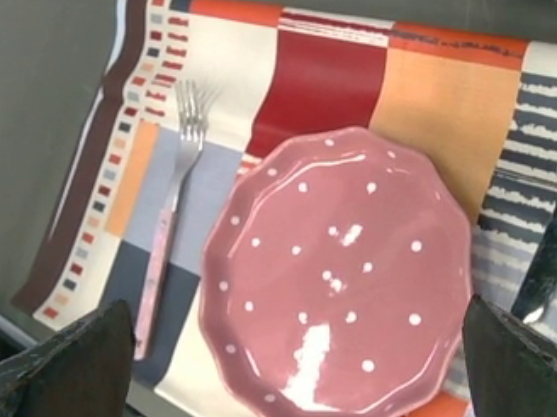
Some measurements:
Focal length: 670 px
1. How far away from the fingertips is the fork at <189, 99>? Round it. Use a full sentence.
The straight-line distance between the gripper tips and the fork at <189, 99> is 16 in.
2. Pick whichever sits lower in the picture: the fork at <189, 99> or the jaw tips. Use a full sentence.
The jaw tips are lower in the picture.
